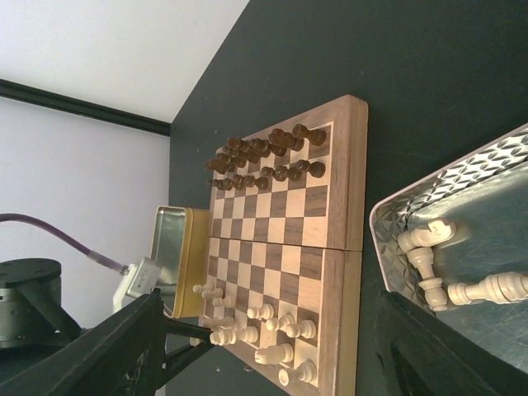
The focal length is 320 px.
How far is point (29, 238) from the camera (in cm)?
68.0
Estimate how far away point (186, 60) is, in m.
0.727
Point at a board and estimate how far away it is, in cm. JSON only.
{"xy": [285, 247], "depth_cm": 34.2}
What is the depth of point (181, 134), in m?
0.795
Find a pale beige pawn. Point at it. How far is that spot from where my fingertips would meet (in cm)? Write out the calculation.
Where the fingertips would meet: pixel (270, 311), depth ≈ 9.6 cm
Pale beige pawn: pixel (305, 373), depth ≈ 28.1 cm
Forward = object depth - fingertip depth = 28.1 - 9.6 = 18.5 cm
Right of the fingertips ≈ 3.7 cm
Down from the fingertips ≈ 12.0 cm
Straight-line distance = √(forward² + right² + down²) = √(18.5² + 3.7² + 12.0²) = 22.4 cm
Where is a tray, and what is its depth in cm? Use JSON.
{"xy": [479, 191], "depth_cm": 21.1}
